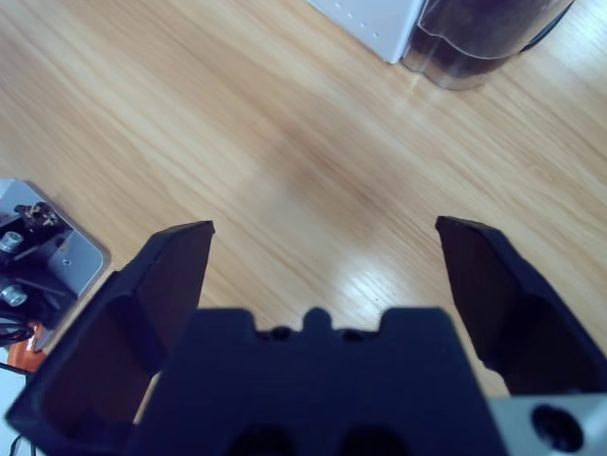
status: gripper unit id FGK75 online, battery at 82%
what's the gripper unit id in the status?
the gripper unit id is FGK75.

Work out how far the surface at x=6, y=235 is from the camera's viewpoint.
231 mm.

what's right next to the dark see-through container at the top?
a white panel with small holes

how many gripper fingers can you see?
two

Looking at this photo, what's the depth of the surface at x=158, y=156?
261 mm from the camera.

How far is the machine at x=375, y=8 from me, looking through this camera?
About 204 mm from the camera.

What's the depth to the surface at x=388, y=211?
Close to 246 mm.

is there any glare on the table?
yeah, there's a soft bright reflection on the wood between the gripper fingers.

